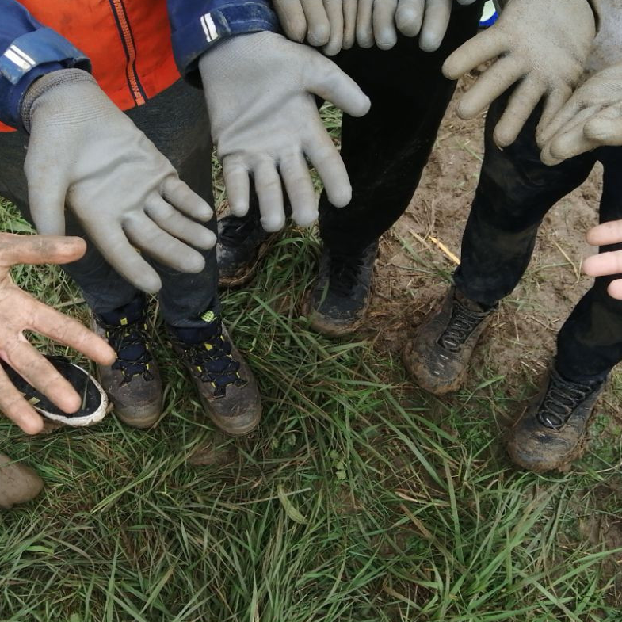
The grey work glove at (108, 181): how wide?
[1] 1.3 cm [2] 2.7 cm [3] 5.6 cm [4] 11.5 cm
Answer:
4
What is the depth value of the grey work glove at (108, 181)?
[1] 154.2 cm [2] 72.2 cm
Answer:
2
